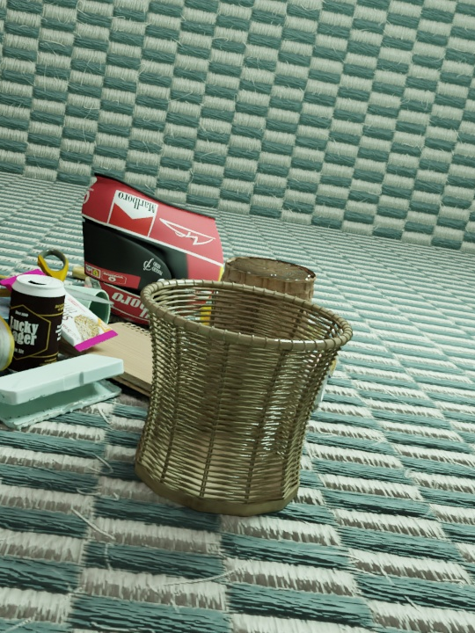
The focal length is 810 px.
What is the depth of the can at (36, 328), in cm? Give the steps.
Edge pixels: (39, 274), (29, 369)
Real span ≈ 12.8 cm
Apparent span = √((39 - 29)² + (369 - 274)²) = 96 px
Depth = focal length · real span / apparent span = 810 · 12.8 / 96 = 108.0 cm
